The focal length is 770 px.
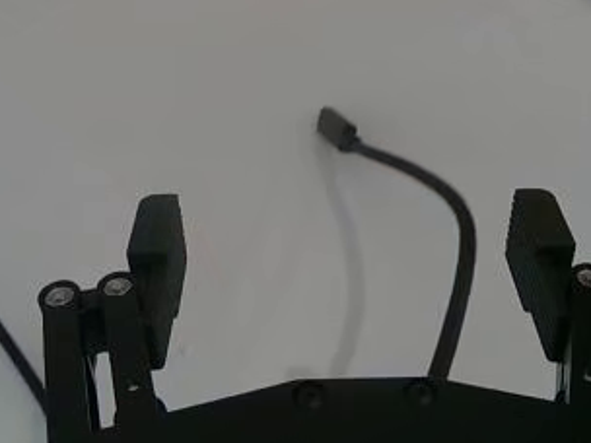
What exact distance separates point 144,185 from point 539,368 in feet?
0.691

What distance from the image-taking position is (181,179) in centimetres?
39.8

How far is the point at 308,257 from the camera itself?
0.366m

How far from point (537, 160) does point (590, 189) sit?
1.15 inches

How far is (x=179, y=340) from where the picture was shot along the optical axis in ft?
1.142

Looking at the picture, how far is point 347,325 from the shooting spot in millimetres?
345

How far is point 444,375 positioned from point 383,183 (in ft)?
0.338

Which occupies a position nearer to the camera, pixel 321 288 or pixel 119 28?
pixel 321 288

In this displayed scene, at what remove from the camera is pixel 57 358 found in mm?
146

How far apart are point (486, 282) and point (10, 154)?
0.261 meters

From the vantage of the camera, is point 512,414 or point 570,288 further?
point 570,288

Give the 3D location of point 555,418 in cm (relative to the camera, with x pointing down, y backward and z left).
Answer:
(2.9, -11.6, -3.9)

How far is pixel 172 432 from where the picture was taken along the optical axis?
11.8 centimetres

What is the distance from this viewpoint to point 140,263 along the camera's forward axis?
0.540 feet

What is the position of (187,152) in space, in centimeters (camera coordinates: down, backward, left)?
(-3.7, -40.7, 5.7)

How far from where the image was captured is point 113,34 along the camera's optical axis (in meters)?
0.463

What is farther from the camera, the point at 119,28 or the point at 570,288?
the point at 119,28

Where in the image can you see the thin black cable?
(469,245)
